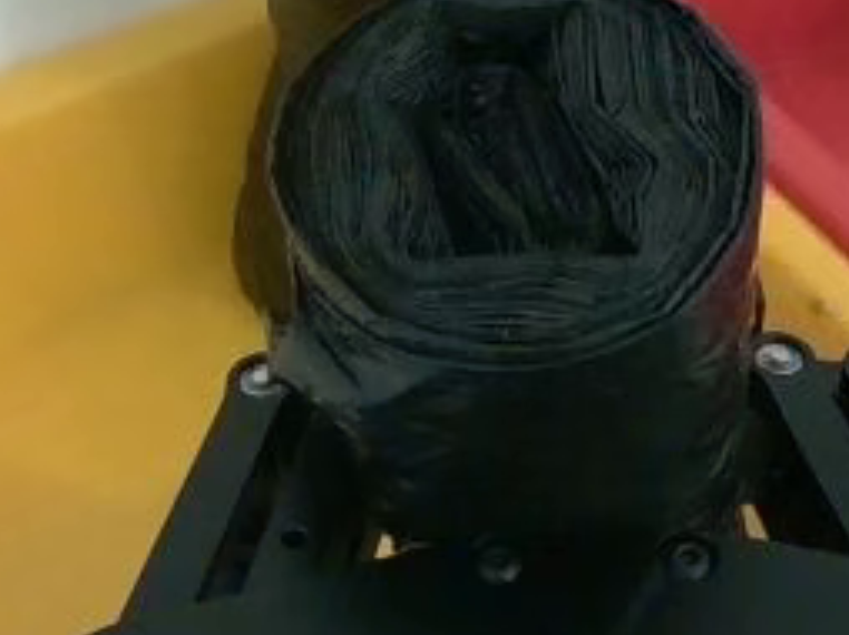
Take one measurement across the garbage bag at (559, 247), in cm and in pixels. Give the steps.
Real span: about 3.9 cm
Edge pixels: (289, 247), (753, 247)
Apparent span = 753 - 289 = 464 px
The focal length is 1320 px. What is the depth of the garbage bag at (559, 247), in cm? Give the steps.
Depth = focal length * real span / apparent span = 1320 * 3.9 / 464 = 11.1 cm
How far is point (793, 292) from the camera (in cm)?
21.9
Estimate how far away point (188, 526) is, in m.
0.136
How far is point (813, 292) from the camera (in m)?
0.216
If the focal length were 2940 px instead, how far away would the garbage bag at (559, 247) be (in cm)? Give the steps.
Depth = focal length * real span / apparent span = 2940 * 3.9 / 464 = 24.7 cm
